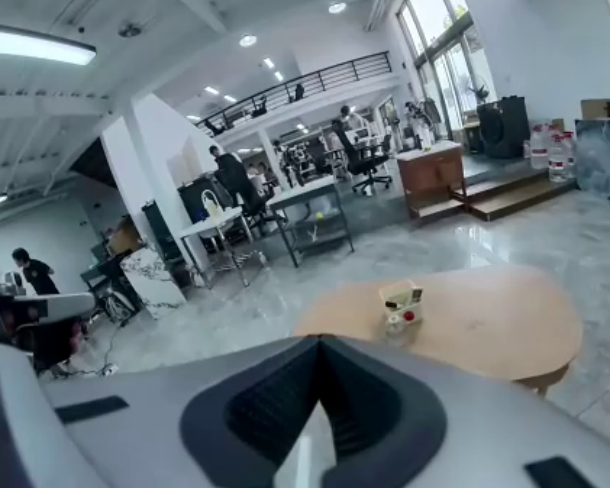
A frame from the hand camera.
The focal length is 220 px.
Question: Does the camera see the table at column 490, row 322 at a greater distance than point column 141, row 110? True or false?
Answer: False

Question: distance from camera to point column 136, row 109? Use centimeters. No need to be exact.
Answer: Roughly 212 centimeters

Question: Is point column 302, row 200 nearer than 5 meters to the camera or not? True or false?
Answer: True

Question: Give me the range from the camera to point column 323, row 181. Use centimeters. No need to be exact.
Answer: Roughly 210 centimeters

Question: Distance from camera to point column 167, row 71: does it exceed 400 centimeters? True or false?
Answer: False

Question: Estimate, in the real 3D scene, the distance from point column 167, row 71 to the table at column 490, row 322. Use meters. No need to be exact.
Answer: Roughly 3.38 meters

